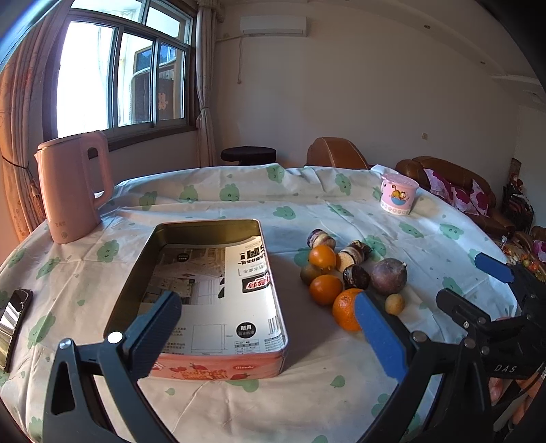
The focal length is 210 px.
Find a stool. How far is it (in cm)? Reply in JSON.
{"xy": [248, 155], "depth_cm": 197.8}
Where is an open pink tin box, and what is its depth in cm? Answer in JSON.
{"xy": [212, 293], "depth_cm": 22.3}
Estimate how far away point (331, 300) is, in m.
0.203
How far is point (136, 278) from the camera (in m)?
0.195
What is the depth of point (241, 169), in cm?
47.8
